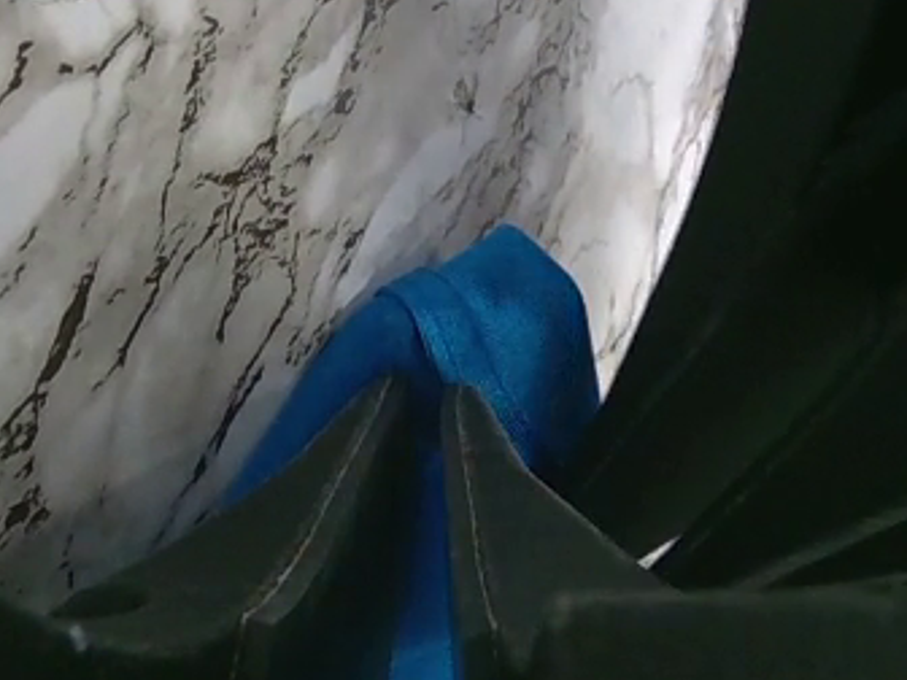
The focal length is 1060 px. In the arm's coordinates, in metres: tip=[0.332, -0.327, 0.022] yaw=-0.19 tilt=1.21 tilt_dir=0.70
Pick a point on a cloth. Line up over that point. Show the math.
Cloth: at (492, 322)
Spot straight below the gripper: (404, 407)
Offset right in the picture ≈ 0.015 m
Offset up in the picture ≈ 0.011 m
Picture right, in the arm's axes = (cos(yaw), sin(yaw)) = (cos(-0.19), sin(-0.19)) = (0.982, -0.189)
Picture up, in the arm's axes = (-sin(yaw), cos(yaw)) = (0.189, 0.982)
Move = offset right · picture right + offset up · picture up = 0.015 · (0.982, -0.189) + 0.011 · (0.189, 0.982) = (0.017, 0.008) m
Target = tip + move = (0.332, -0.327) + (0.017, 0.008) = (0.349, -0.319) m
Length of the move = √(0.017² + 0.008²) = 0.019 m
Lined up before the move (within 0.02 m)? 0.019 < 0.02, so yes
